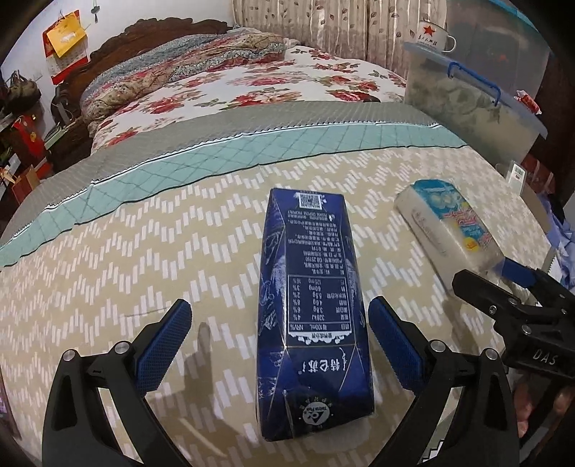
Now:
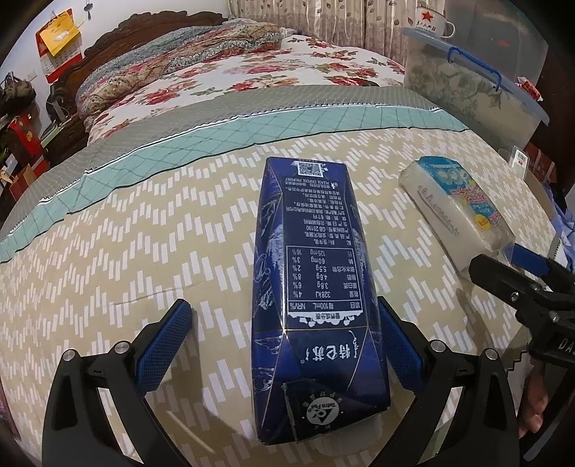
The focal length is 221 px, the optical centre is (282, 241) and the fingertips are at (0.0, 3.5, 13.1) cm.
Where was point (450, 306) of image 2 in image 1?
[438, 323]
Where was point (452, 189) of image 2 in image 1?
[444, 213]
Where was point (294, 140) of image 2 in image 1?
[296, 162]
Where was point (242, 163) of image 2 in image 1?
[246, 185]
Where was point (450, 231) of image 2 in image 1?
[439, 253]
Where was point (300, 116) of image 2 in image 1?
[303, 136]
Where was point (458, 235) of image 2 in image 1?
[447, 257]
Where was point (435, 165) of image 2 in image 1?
[429, 189]
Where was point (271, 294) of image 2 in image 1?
[275, 316]
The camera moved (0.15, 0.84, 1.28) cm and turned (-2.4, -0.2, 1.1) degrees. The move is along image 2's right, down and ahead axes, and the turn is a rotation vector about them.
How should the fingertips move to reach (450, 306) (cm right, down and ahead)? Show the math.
Match in image 1: (438, 323)
Lens distortion: too large to triangulate
Depth ≈ 11.2 cm
Right of the camera ≈ 11.4 cm
Down from the camera ≈ 4.4 cm
Offset = (right, down, depth) - fingertips = (11.4, 4.4, 11.2) - (0.0, 3.5, 13.1) = (11.4, 0.9, -1.9) cm
Is that point where the fingertips would close? no
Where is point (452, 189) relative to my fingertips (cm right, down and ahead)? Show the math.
Match in image 1: (444, 213)
Lens distortion: too large to triangulate
Depth ≈ 12.6 cm
Right of the camera ≈ 12.8 cm
Down from the camera ≈ -3.9 cm
Offset = (right, down, depth) - fingertips = (12.8, -3.9, 12.6) - (0.0, 3.5, 13.1) = (12.8, -7.4, -0.5) cm
Is that point where the fingertips would close? no
